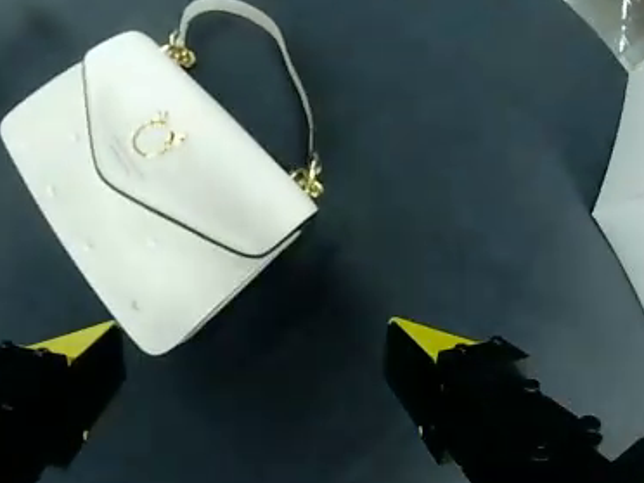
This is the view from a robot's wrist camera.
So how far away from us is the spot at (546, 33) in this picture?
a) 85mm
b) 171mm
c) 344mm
c
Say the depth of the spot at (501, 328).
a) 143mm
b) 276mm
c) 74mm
b
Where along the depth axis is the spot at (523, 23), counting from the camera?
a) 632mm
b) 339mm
b
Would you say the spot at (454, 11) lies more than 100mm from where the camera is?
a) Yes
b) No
a
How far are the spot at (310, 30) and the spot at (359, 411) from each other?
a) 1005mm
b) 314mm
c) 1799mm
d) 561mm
b
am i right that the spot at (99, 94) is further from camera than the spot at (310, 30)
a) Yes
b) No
b
